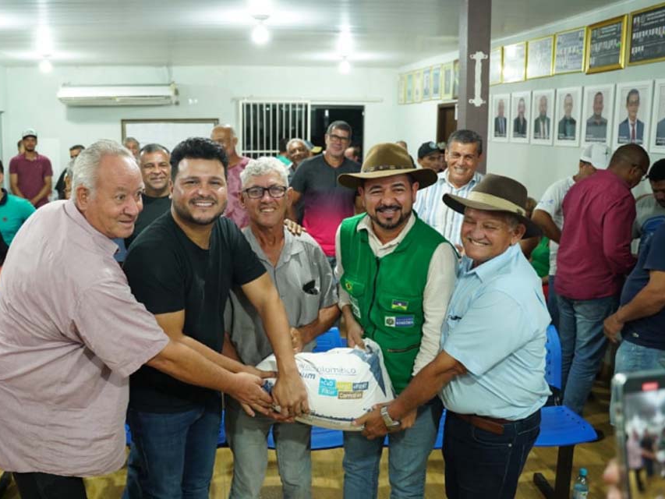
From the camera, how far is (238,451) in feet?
7.22

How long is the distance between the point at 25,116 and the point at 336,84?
18.4 feet

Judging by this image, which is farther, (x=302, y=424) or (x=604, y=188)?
(x=604, y=188)

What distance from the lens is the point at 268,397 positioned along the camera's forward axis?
2.02 m

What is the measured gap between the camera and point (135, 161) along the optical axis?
1.84 metres

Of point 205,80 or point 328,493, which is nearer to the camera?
point 328,493

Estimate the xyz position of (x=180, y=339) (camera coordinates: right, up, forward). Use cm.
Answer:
(-45, -26, 186)

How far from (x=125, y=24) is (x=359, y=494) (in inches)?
231

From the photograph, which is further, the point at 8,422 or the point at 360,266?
the point at 360,266

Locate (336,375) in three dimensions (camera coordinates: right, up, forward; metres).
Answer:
(0.01, -0.40, 2.00)

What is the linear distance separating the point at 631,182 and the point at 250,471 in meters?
2.86

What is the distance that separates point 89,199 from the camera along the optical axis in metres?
1.73

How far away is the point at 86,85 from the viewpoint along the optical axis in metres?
11.2

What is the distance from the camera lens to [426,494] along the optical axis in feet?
9.93

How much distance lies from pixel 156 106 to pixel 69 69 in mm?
1597

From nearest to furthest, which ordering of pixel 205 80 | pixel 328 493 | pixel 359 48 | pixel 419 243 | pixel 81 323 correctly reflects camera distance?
pixel 81 323 → pixel 419 243 → pixel 328 493 → pixel 359 48 → pixel 205 80

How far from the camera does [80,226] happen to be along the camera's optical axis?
5.57 feet

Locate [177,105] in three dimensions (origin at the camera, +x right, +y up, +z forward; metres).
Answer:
(-2.80, 2.60, 11.43)

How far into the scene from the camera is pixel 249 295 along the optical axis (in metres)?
2.11

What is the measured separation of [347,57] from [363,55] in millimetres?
293

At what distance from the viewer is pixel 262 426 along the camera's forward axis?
2.19m

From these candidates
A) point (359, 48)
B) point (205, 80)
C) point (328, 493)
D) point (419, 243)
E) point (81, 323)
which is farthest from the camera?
point (205, 80)

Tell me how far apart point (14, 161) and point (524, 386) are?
8.92m
